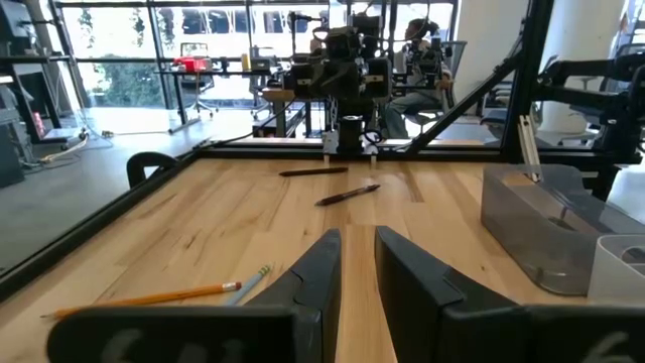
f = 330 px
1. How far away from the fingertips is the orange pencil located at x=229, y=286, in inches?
11.2in.
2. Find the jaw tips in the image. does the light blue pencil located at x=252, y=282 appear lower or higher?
Lower.
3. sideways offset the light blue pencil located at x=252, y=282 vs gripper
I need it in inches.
3.7in left.
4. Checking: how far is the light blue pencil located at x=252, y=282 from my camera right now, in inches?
14.4in.
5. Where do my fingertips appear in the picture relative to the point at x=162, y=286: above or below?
Above.
